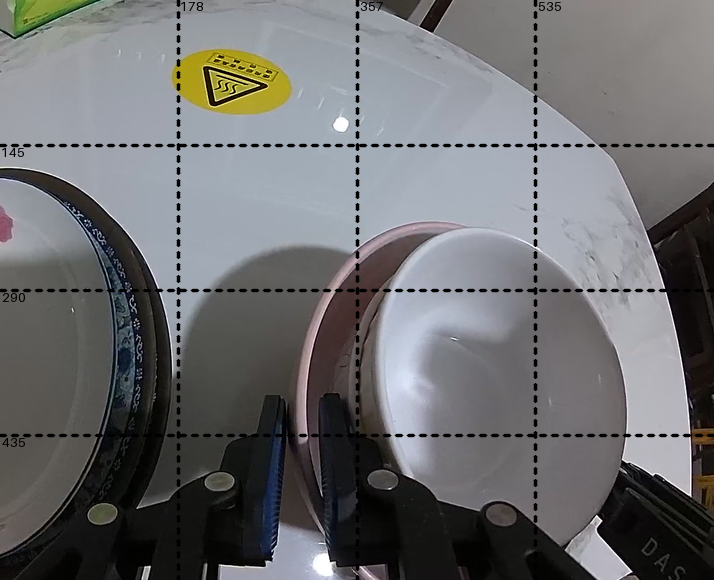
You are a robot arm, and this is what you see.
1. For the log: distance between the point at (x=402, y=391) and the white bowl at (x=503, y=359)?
about 5.2 cm
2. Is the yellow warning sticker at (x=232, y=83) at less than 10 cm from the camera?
no
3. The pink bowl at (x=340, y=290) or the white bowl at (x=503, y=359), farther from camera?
the white bowl
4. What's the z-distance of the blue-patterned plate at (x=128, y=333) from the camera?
about 13.8 cm
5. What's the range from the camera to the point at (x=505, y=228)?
about 32.5 cm
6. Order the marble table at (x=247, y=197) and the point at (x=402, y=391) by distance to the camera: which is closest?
the point at (x=402, y=391)
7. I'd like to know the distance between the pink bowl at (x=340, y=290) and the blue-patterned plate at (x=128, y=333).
about 8.9 cm
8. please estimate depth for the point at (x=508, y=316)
about 16.4 cm
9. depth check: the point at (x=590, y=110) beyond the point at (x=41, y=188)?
yes
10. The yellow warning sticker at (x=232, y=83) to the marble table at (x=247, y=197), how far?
about 12.1 cm
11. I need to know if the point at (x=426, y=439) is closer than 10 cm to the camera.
no
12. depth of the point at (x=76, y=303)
about 12.8 cm
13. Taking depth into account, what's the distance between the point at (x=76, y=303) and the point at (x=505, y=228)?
about 32.3 cm
